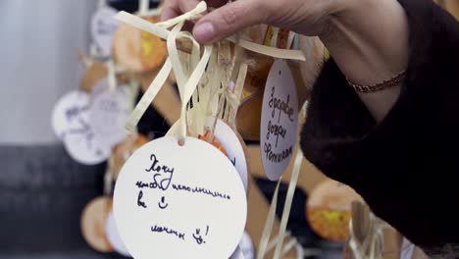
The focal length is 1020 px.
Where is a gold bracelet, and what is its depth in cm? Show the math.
Location: (379, 84)
Endpoints: (354, 89), (404, 77)
Size in pixels = √((404 − 354)² + (89 − 77)²) = 51 px
Actual size ≈ 4.4 cm
Depth = focal length × actual size ÷ size in pixels = 1020 × 4.4 ÷ 51 = 88.0 cm
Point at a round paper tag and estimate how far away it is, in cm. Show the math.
Location: (279, 120)
Endpoints: (274, 180), (281, 60)
Size in pixels = √((281 − 274)² + (180 − 60)²) = 120 px
Actual size ≈ 10.6 cm
Depth = focal length × actual size ÷ size in pixels = 1020 × 10.6 ÷ 120 = 90.1 cm
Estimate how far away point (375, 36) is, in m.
0.87
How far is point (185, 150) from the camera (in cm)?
82.3
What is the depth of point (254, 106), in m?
0.92
